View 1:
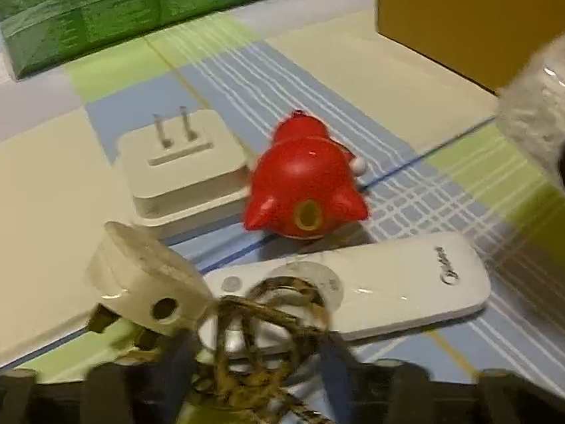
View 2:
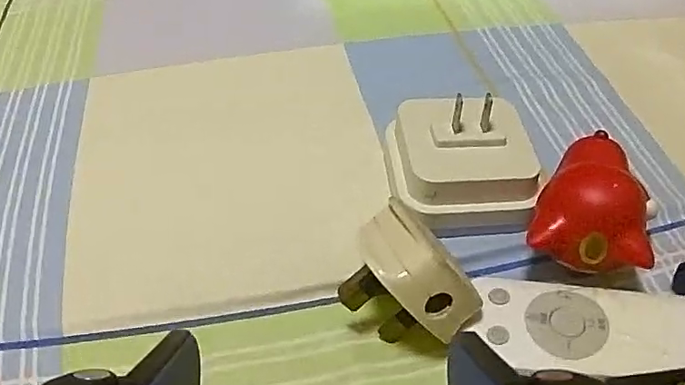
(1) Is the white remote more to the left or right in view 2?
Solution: Right
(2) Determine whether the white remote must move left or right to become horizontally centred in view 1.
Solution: Left
